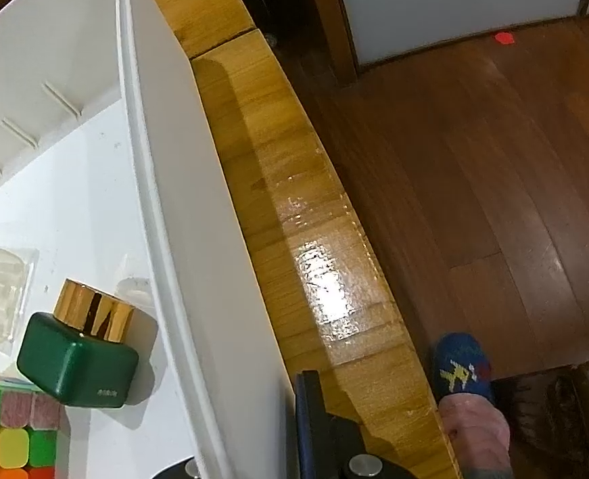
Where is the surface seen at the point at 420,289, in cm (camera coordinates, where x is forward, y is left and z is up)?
(78.3, -24.5, -9.4)

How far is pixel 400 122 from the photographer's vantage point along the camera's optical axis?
0.920 m

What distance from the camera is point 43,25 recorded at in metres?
0.164

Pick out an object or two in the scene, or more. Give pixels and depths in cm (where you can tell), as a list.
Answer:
- gold cap [93,311]: 13.7 cm
- white bin [176,178]

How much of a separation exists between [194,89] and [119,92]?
0.063 m

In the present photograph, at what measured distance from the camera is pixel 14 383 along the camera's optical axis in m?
0.147

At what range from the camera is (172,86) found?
12.8 cm

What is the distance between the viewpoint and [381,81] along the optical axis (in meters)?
0.970

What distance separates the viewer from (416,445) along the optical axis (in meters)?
0.123

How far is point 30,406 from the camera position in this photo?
0.138 m

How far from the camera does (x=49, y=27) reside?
6.56 inches

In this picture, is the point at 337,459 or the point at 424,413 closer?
the point at 337,459

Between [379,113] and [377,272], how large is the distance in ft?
2.846

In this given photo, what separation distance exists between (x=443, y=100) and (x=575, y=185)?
36.4cm

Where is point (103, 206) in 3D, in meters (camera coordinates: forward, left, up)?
(0.190, 0.093, 0.017)

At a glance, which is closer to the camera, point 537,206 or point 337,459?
point 337,459

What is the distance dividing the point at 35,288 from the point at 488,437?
596mm

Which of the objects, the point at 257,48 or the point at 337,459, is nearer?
the point at 337,459
